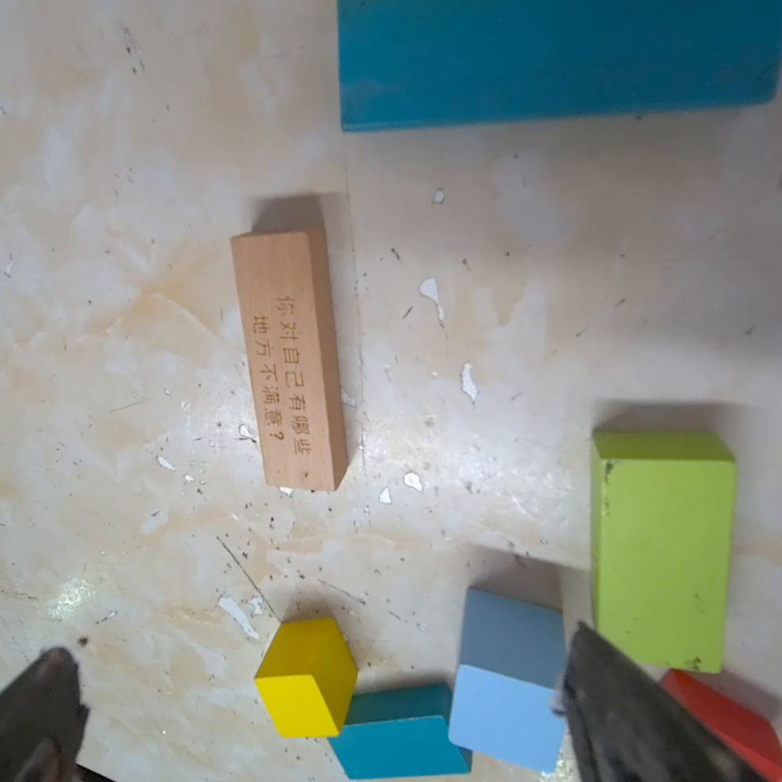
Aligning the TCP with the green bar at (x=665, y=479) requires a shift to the right.
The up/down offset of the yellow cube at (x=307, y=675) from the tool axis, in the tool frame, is 3 inches down.
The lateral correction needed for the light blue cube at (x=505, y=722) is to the right.
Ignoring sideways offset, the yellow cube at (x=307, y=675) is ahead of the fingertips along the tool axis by 2 inches.
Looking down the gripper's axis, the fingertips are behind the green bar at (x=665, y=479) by 2 inches.
